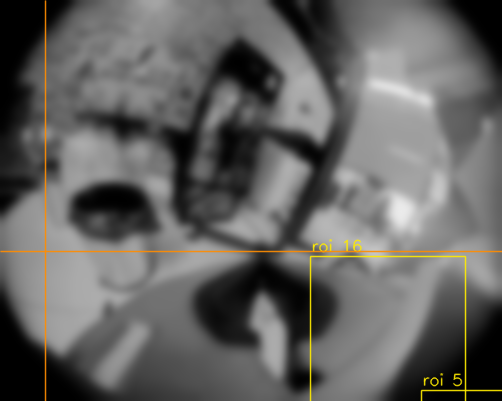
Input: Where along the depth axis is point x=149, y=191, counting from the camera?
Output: 406mm
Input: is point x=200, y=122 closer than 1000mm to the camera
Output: yes
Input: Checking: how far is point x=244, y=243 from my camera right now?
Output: 532mm
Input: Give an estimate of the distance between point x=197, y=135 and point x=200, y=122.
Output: 55mm
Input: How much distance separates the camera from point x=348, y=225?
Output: 1902mm
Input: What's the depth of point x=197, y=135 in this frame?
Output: 445mm
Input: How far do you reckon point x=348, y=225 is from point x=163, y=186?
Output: 2713mm
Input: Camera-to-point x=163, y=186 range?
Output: 454mm
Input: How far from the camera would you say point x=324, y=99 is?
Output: 1498mm
